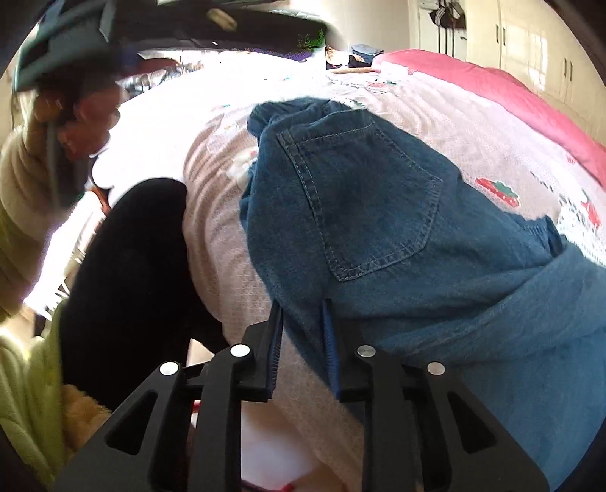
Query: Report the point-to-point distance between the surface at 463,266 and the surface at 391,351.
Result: 2.5 inches
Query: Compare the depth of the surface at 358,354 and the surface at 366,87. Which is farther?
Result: The surface at 366,87
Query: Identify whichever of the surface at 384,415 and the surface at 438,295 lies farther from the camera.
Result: The surface at 438,295
